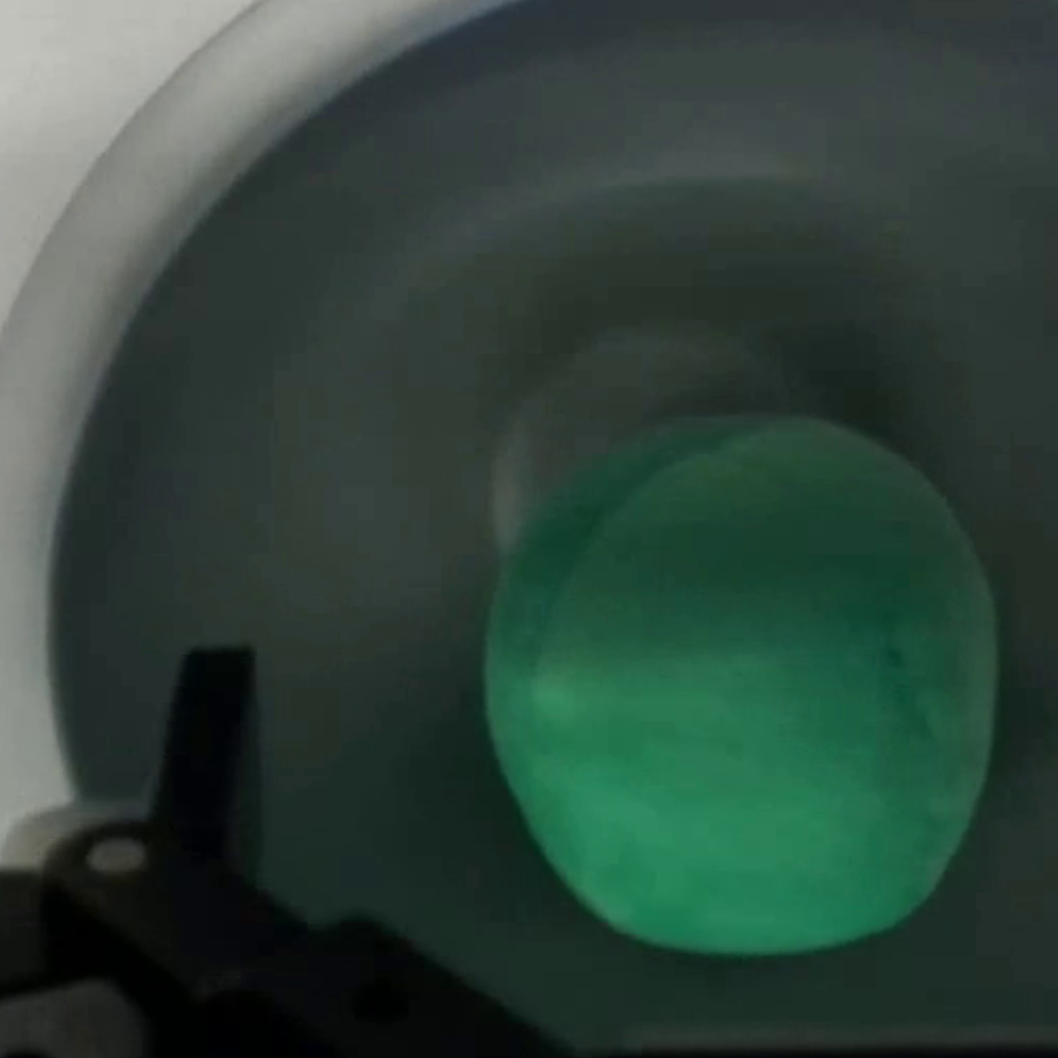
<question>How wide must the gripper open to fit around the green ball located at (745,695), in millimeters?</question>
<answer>51 mm</answer>
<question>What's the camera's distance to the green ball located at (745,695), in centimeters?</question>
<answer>14.5 cm</answer>
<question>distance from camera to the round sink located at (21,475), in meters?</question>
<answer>0.162 m</answer>
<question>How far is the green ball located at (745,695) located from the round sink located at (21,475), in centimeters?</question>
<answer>7.8 cm</answer>
